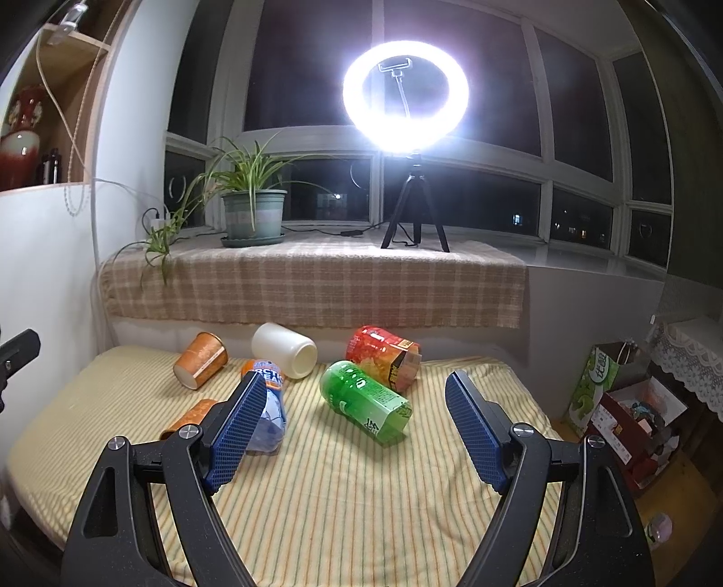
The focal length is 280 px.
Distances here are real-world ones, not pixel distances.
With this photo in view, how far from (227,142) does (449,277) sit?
1.143m

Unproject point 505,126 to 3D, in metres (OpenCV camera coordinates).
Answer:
(0.743, -0.867, 1.041)

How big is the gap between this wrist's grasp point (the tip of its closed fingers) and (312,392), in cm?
30.2

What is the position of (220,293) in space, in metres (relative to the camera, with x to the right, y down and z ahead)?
(-0.251, -0.013, 0.471)

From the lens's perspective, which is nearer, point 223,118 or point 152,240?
point 152,240

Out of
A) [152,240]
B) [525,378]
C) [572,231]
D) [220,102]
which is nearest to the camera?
[152,240]

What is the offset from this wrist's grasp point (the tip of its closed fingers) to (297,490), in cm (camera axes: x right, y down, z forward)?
(-6.3, 16.1, 10.7)

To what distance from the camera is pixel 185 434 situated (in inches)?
2.74

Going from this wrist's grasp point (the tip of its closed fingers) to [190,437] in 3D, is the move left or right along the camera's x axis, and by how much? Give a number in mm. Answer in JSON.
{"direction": "left", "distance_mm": 53}

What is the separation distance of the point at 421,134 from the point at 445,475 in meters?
0.559

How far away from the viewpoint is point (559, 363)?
1.773ft

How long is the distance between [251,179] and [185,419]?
1.427ft

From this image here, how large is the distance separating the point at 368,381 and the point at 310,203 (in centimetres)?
102.9

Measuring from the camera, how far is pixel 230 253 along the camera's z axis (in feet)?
1.539

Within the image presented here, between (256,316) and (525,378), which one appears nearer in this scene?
(256,316)

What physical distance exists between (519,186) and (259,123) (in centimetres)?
128.5

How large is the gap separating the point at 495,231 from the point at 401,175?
53.1 cm

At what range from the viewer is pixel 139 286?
0.462 meters

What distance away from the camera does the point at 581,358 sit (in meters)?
0.537

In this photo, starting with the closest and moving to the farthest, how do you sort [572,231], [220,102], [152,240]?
[152,240]
[220,102]
[572,231]

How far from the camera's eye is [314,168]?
3.703 feet

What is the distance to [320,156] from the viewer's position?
1.084 metres

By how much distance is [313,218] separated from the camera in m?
1.215

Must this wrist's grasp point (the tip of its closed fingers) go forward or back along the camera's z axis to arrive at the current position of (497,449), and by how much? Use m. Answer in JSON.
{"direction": "back", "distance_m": 0.063}

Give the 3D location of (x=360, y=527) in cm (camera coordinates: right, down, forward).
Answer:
(0.4, 21.2, 19.7)

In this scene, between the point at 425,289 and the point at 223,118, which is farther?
the point at 223,118

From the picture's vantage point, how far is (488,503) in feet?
0.672
